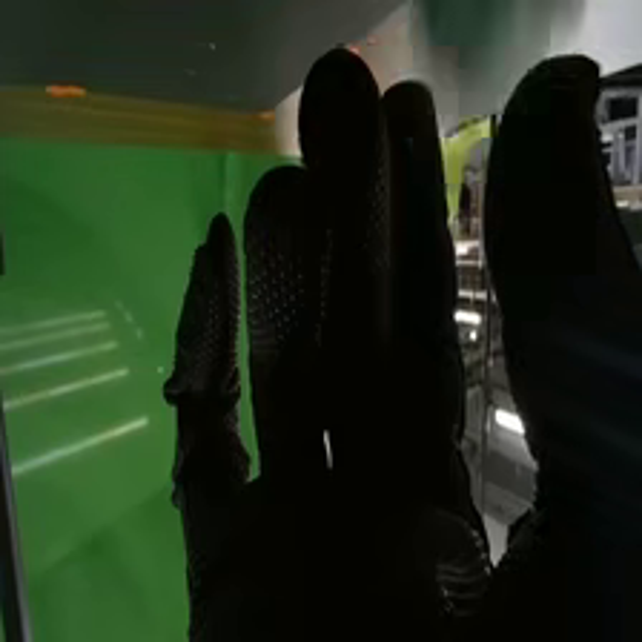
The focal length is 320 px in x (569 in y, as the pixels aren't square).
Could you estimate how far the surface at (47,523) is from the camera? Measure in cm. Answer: 103.5 cm
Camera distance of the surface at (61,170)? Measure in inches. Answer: 38.8 in
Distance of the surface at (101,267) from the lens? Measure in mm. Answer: 1041 mm
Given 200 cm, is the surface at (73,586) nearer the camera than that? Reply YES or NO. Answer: YES
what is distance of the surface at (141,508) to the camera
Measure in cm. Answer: 116.6 cm
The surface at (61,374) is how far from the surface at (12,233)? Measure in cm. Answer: 26.3 cm
